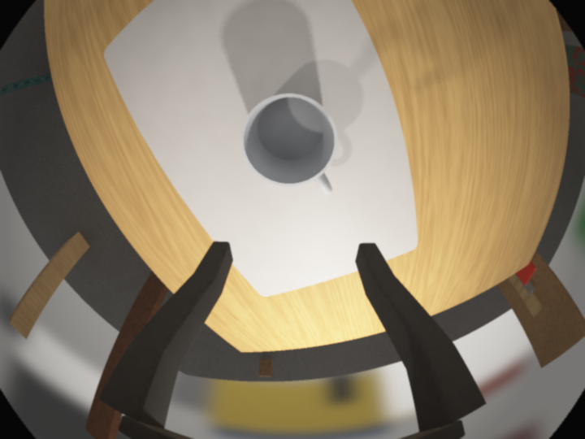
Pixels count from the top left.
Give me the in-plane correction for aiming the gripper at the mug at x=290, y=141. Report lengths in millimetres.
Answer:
6 mm to the left, 26 mm up
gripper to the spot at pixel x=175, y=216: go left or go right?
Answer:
Left
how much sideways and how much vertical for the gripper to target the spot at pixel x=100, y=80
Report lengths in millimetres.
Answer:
312 mm to the left, 171 mm up
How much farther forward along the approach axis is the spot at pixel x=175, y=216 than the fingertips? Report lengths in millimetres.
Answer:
195 mm
